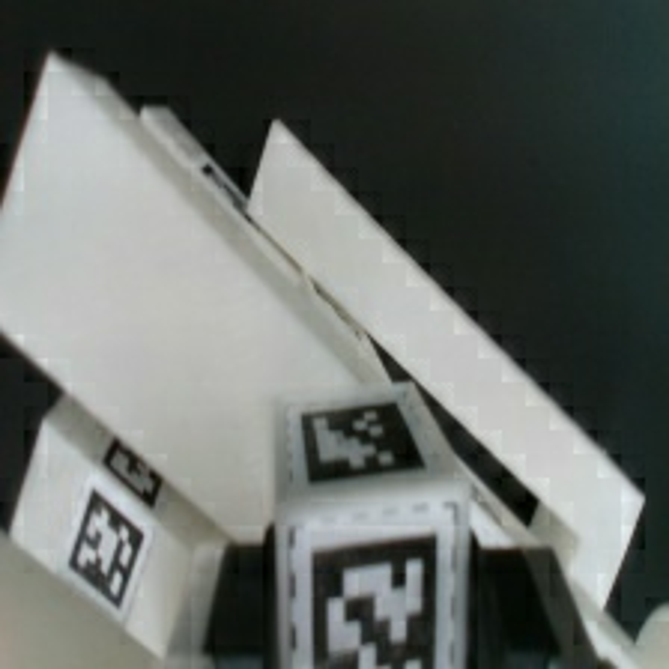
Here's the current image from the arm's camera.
The camera sees the point at column 404, row 177 at a depth of 19.6cm.
The camera sees the point at column 568, row 264 at a depth of 20.5cm.
The camera sees the point at column 562, row 461 at a depth of 18.4cm.
The camera sees the point at column 467, row 321 at a depth of 17.4cm.
The camera sees the point at column 123, row 52 at a depth of 18.2cm.
The camera sees the point at column 341, row 270 at a depth of 16.7cm.
The range from the camera to the point at column 545, row 312 is 20.7cm.
The point at column 467, row 321 and the point at column 404, row 177 sit about 4.5cm from each other.
